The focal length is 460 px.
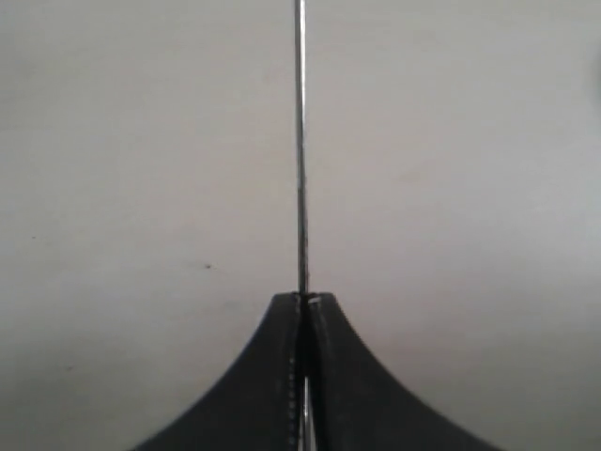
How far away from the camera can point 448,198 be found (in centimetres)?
19.1

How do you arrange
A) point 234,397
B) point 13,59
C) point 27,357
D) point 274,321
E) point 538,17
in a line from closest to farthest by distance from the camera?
1. point 234,397
2. point 274,321
3. point 27,357
4. point 13,59
5. point 538,17

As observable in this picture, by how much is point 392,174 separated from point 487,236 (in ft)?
0.15

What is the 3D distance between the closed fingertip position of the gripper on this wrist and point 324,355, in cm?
3.5

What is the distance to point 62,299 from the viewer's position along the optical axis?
17.1 centimetres

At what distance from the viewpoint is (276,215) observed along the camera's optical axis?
0.18 metres

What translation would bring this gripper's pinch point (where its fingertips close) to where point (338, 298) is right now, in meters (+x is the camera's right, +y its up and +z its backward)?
(0.014, -0.004, -0.059)

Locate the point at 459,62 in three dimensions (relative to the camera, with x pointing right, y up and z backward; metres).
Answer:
(0.071, 0.062, -0.205)

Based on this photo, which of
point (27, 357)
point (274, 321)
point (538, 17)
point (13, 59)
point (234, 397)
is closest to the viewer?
point (234, 397)

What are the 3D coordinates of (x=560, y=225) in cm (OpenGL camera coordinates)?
(10.7, -0.9, -19.2)

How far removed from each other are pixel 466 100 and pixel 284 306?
139 mm

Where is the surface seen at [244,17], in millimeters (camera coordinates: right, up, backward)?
(-23, 81, -202)

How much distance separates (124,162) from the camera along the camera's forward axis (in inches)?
7.23

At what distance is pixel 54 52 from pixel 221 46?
6.7 cm

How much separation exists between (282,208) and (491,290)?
89 mm

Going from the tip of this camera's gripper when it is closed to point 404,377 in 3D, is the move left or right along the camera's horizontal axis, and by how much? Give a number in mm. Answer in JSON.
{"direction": "right", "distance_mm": 38}

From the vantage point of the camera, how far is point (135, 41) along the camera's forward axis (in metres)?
0.20

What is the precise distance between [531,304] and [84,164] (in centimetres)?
18.3

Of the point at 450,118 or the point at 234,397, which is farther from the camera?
the point at 450,118

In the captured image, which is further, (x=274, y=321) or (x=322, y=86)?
(x=322, y=86)

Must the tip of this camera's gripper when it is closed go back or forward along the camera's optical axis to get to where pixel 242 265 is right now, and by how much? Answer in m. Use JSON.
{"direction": "forward", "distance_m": 0.059}

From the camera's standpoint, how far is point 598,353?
182mm

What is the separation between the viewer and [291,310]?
0.340 ft

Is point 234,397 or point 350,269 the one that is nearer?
point 234,397

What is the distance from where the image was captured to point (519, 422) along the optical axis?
6.85 inches

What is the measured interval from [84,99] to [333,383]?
162mm

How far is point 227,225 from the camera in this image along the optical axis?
18.1 cm
